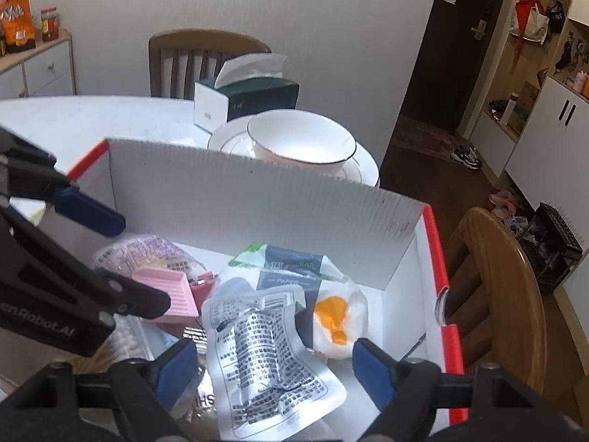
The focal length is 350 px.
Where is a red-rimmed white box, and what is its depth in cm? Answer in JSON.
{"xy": [214, 204], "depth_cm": 29.4}
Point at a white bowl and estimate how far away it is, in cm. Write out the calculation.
Pixel: (300, 138)
Edges: (247, 126), (355, 151)
Size in the image = √((355 - 247)² + (151 - 126)²) = 111 px
Real size ≈ 11.5 cm
Depth = focal length · real size / size in the image = 350 · 11.5 / 111 = 36.3 cm
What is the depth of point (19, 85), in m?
0.78
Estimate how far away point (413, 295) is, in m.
0.24
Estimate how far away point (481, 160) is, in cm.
236.1
